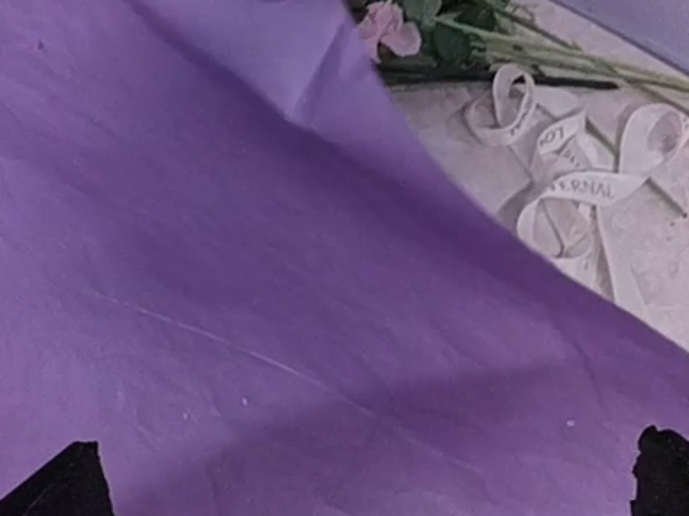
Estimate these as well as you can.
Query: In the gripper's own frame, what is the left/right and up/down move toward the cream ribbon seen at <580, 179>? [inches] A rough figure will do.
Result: right by 6, down by 4
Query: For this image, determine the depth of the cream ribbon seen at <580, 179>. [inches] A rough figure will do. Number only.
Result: 17
